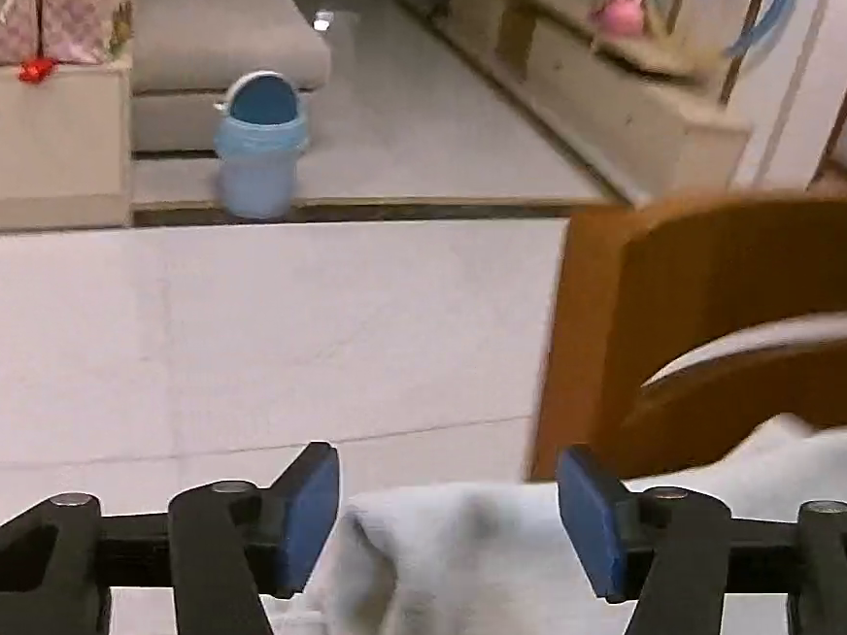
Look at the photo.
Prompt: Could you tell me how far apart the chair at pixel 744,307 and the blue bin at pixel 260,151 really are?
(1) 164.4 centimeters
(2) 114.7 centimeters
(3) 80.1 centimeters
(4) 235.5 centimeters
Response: 1

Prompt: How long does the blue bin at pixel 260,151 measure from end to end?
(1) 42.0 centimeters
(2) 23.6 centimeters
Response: 1

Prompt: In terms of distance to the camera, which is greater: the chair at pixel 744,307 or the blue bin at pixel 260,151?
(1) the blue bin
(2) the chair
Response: 1

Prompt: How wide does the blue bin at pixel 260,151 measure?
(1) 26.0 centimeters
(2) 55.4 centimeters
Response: 1

